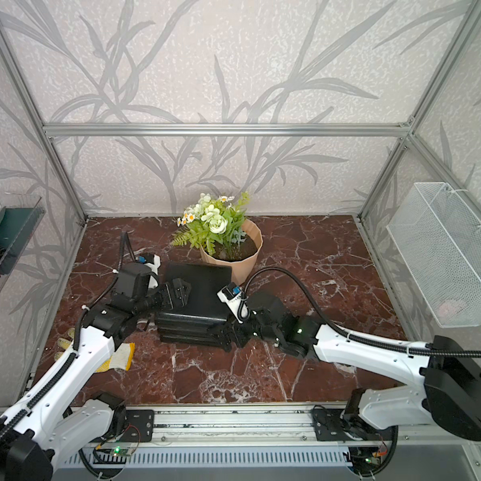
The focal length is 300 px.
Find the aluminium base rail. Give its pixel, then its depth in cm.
(170, 442), 73.0 cm
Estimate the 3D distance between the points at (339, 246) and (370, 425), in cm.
64.6
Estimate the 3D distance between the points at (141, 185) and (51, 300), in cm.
53.1
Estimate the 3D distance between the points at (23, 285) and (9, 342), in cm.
16.6
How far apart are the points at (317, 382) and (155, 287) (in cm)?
53.7
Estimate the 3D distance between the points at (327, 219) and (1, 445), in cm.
118.4
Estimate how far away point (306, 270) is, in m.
1.06
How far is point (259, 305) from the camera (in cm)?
61.4
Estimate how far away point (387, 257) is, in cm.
113.0
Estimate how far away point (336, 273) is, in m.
1.05
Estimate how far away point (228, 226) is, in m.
0.80
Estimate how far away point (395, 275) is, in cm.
108.0
